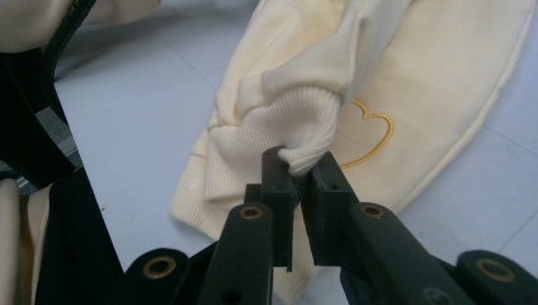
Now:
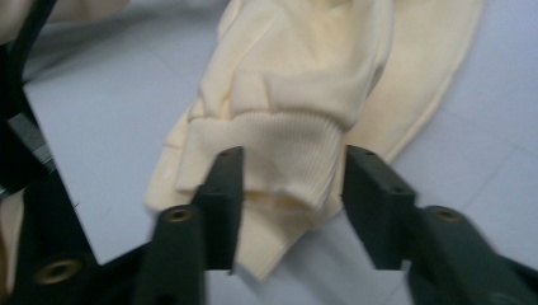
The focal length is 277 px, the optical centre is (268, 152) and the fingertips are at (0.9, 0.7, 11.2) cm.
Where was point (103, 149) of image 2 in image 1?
[129, 152]
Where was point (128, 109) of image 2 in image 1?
[153, 112]
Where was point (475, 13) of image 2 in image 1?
[524, 24]
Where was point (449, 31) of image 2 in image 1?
[495, 43]
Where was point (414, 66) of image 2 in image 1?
[455, 80]
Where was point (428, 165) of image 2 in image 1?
[467, 189]
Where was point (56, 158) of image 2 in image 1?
[83, 159]
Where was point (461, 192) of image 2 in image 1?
[503, 221]
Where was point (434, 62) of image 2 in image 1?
[478, 77]
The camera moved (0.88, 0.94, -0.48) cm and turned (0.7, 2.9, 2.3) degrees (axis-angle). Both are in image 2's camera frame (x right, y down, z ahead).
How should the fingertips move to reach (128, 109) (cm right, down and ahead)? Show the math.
Same point in image 1: (153, 112)
Lens distortion: small
Corrected for the turn = (153, 112) rotated by (-0.7, -2.9, -2.3) degrees = (135, 120)
Shift in y = 120 - 109 = 11 px
Pixels from centre = 120 - 152 = -32 px
Depth = (focal length * move down - pixels from centre * move ahead) / shift = (277 * 0.94 - (-32) * (-0.48)) / 11 = (260.38 - 15.36) / 11 = 245.02 / 11 = 22.3 cm
Right of the camera = (x - centre x) * depth / focal length = (128 - 268) * 22.3 / 277 = -11.3 cm
Down from the camera = (y - centre y) * depth / focal length = (109 - 152) * 22.3 / 277 = -3.5 cm
From the fingertips = (right, down, depth) - fingertips = (-11.3, -3.5, 22.3) - (0.9, 0.7, 11.2) = (-12.2, -4.2, 11.1) cm
Between the fingers? no
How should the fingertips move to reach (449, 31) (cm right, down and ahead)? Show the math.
Same point in image 1: (495, 43)
Lens distortion: small
Corrected for the turn = (495, 43) rotated by (-0.7, -2.9, -2.3) degrees = (467, 43)
Shift in x = 467 - 449 = 18 px
Pixels from centre = 467 - 268 = 199 px
Depth = (focal length * move right - pixels from centre * move ahead) / shift = (277 * 0.88 - 199 * (-0.48)) / 18 = (243.76 - (-95.52)) / 18 = 339.28 / 18 = 18.8 cm
Right of the camera ≈ 12.4 cm
Down from the camera ≈ -8.4 cm
From the fingertips = (right, down, depth) - fingertips = (12.4, -8.4, 18.8) - (0.9, 0.7, 11.2) = (11.5, -9.1, 7.6) cm
Between the fingers? no
